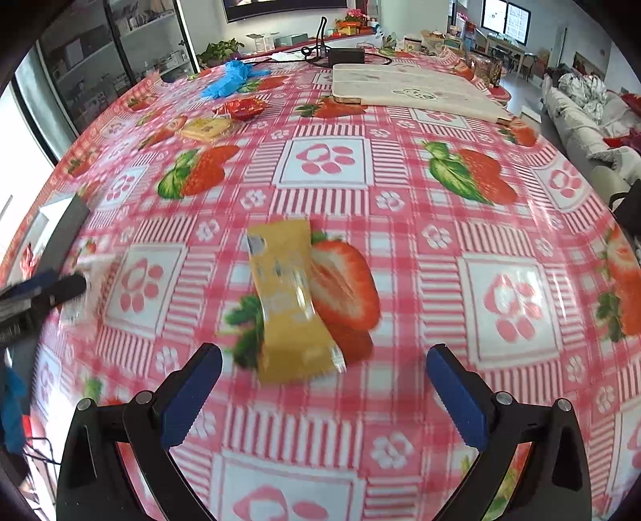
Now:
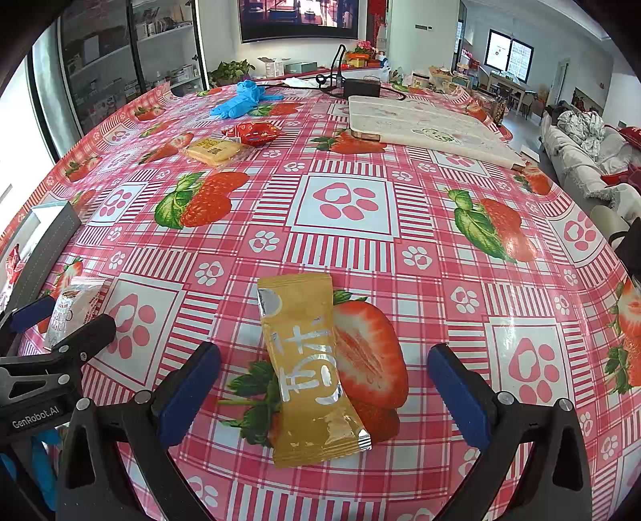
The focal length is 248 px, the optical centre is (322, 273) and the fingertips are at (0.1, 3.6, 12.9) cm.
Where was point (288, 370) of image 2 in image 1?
[269, 296]
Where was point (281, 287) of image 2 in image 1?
[266, 232]
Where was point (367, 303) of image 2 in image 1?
[342, 241]
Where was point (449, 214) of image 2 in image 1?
[424, 163]
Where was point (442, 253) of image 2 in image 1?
[415, 197]
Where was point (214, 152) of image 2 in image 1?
[207, 129]
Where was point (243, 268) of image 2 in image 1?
[236, 222]
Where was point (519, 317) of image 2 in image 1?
[495, 254]
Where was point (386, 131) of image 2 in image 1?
[366, 94]
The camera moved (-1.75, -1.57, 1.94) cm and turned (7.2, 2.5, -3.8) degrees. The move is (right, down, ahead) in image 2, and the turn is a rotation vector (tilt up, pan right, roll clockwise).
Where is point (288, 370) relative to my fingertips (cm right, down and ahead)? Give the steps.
Same point in image 1: (269, 296)
Lens distortion: too large to triangulate
Estimated depth ≈ 9.3 cm
Right of the camera ≈ -1.4 cm
Down from the camera ≈ 3.8 cm
Offset = (right, down, depth) − fingertips = (-1.4, 3.8, 9.3) − (0.1, 3.6, 12.9) = (-1.5, 0.2, -3.6) cm
Between the fingers? maybe
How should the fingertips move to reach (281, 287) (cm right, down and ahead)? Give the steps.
Same point in image 1: (266, 232)
Lens distortion: small
Corrected for the turn = (266, 232) rotated by (-7.2, -2.5, 3.8) degrees = (257, 259)
Parallax in y = 259 − 287 = -28 px
Pixels from centre = 259 − 273 = -14 px
Depth = (focal length × move down − pixels from centre × move ahead) / parallax = (248 × (-1.57) − (-14) × 1.94) / (-28) = (-389.36 − (-27.16)) / (-28) = -362.2 / (-28) = 12.9 cm
Right of the camera = (x − centre x) × depth / focal length = (281 − 322) × 12.9 / 248 = -2.1 cm
Down from the camera = (y − centre y) × depth / focal length = (287 − 273) × 12.9 / 248 = 0.7 cm
Offset = (right, down, depth) − fingertips = (-2.1, 0.7, 12.9) − (0.1, 3.6, 12.9) = (-2.2, -2.9, 0.0) cm
Between the fingers? no
